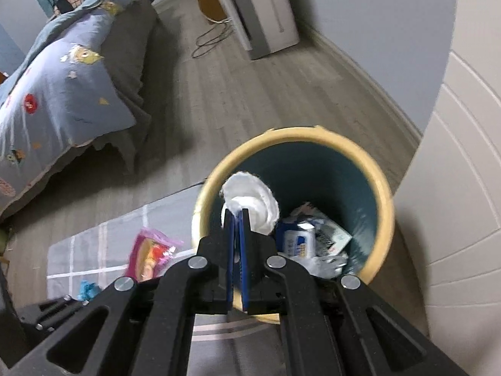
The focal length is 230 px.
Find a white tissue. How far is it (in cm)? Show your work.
Location: (244, 190)
Edge pixels: (221, 194), (279, 210)
Apparent size = sqrt((279 - 221)^2 + (210 - 194)^2) = 60 px
True size ≈ 3.6 cm
Depth = focal length * true size / apparent size = 230 * 3.6 / 60 = 13.8 cm
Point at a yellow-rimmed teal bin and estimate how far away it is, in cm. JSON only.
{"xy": [314, 164], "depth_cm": 36.3}
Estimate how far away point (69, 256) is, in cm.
41.8
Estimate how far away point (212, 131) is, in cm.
78.9
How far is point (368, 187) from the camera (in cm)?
27.5
